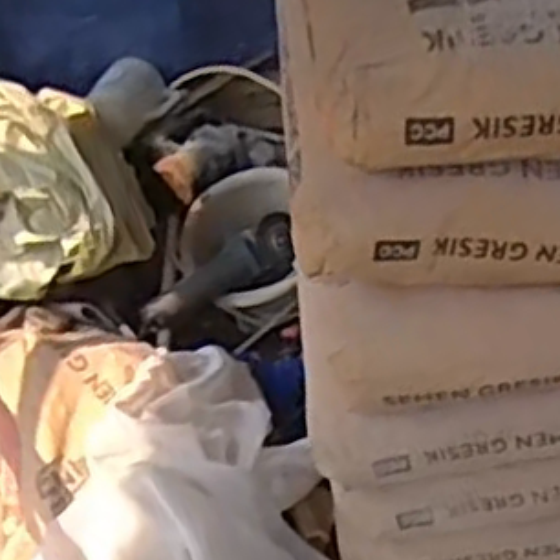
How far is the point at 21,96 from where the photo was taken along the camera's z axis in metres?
1.550

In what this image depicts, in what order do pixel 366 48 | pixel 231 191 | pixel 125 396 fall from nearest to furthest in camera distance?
pixel 366 48, pixel 125 396, pixel 231 191

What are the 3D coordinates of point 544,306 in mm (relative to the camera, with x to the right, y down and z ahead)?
(261, 25, 1071)

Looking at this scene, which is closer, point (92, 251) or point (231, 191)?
point (92, 251)

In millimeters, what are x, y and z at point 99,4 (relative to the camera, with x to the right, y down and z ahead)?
(-283, -436, 1862)

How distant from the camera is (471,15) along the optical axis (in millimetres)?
949

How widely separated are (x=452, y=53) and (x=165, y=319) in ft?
2.913

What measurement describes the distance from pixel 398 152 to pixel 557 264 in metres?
0.212

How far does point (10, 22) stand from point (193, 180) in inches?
14.49

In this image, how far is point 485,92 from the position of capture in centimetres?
93.4

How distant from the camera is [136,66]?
1943 millimetres

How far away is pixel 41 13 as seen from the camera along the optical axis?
73.00 inches

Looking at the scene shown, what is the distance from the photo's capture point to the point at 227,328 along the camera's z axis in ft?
5.823

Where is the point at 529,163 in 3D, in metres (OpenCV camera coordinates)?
(0.230, -0.107, 1.008)

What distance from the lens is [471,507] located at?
1269mm

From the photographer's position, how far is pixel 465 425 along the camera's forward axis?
3.866 ft

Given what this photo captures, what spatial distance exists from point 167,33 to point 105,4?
11.4cm

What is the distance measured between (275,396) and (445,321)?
75.2cm

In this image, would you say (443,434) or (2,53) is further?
(2,53)

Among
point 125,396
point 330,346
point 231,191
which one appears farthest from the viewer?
point 231,191

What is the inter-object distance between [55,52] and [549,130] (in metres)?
1.139

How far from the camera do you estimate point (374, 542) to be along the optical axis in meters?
1.295

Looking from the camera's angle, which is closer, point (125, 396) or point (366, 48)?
point (366, 48)
